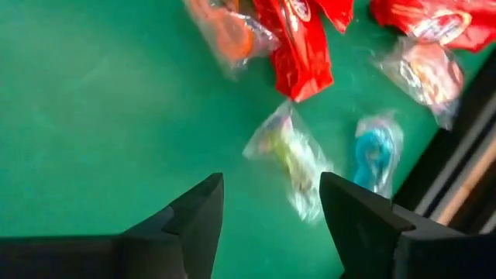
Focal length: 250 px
- need to line the fingers up with the red candy at column 455, row 22, which way, left or right?
- Right.
- How far does the hand have to reach forward to get level with the red candy at column 455, row 22 (m)? No need to be exact.
- 0.06 m.
